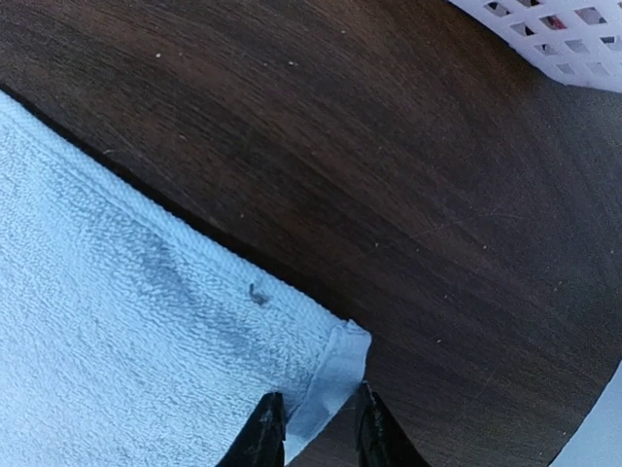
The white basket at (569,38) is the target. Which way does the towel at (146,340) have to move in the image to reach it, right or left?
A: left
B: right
B
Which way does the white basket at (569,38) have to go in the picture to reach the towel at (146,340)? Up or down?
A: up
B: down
B
